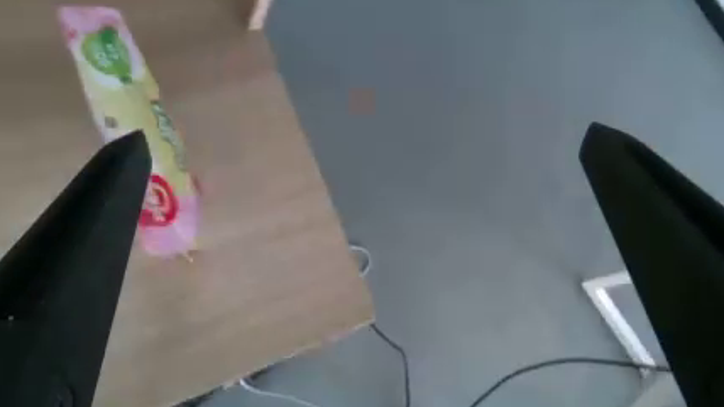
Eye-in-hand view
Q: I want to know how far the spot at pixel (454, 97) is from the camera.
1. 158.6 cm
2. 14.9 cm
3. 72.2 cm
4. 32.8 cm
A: 1.
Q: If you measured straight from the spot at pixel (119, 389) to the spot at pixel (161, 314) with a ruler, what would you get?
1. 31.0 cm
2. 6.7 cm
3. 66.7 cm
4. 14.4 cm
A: 2.
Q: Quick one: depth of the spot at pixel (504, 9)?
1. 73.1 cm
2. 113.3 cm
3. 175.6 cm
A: 3.
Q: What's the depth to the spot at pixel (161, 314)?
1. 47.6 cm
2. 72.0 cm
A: 1.
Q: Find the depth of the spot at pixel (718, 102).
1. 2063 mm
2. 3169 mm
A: 1.
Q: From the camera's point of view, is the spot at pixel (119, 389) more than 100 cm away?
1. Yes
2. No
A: 2.
